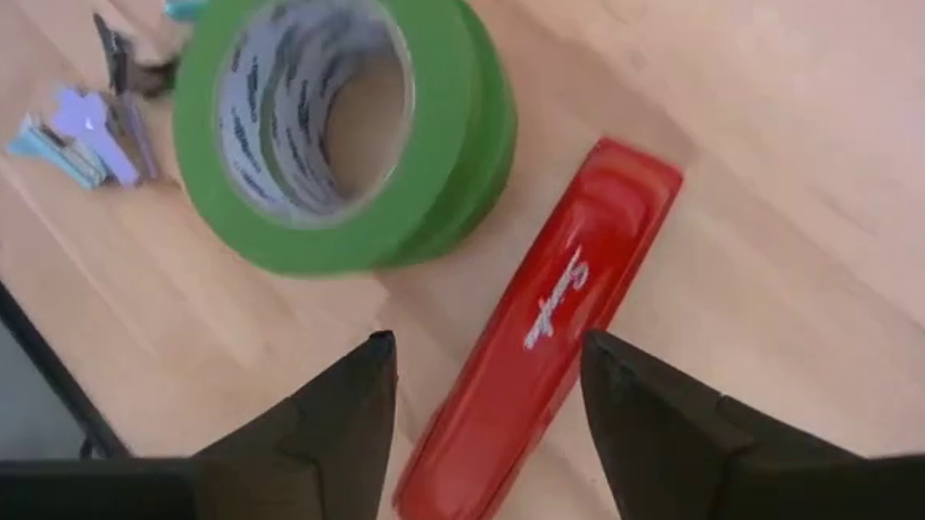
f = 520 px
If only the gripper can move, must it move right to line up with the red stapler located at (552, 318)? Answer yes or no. Yes.
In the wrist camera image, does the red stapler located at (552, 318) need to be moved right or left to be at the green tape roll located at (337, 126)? Left.
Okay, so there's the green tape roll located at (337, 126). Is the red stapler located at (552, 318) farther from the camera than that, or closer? Closer.
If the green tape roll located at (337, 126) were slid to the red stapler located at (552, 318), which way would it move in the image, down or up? Down.
